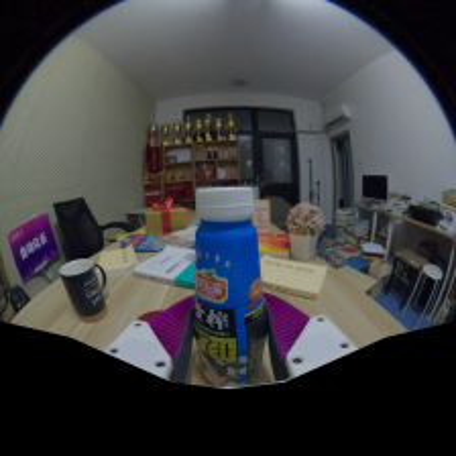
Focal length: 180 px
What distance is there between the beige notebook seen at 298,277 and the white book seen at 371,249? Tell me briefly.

Approximately 1.727 m.

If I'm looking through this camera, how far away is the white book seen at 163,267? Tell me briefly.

Estimated at 0.448 m.

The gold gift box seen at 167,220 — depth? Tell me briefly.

0.796 m or so.

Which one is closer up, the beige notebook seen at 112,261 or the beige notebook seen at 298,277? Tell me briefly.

I'd say the beige notebook seen at 298,277.

